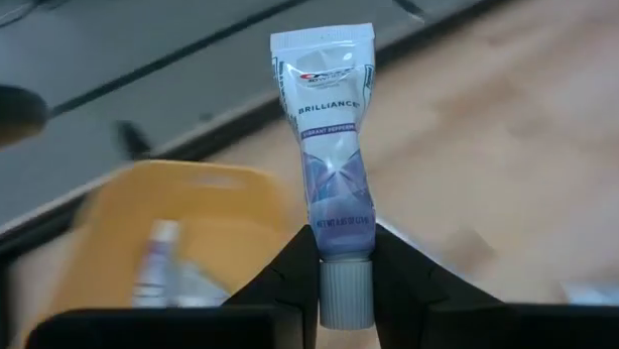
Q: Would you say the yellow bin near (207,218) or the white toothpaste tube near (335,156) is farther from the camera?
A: yellow bin
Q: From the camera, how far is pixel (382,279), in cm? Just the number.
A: 7.8
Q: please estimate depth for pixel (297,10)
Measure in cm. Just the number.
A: 178.8
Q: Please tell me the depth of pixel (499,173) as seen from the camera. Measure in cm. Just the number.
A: 30.1
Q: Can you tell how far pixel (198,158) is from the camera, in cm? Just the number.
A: 34.4
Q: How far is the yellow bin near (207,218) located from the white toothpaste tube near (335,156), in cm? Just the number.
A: 24.0
